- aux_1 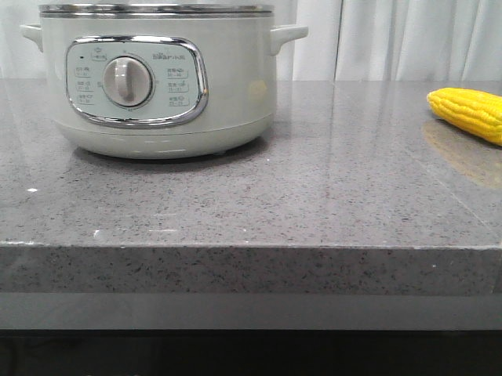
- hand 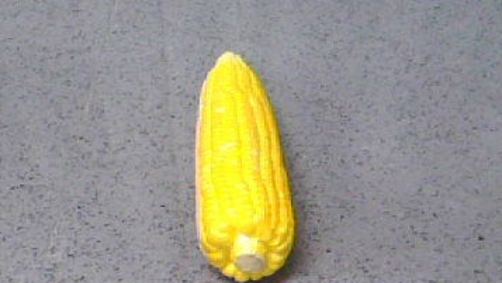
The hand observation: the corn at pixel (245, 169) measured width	2 inches.
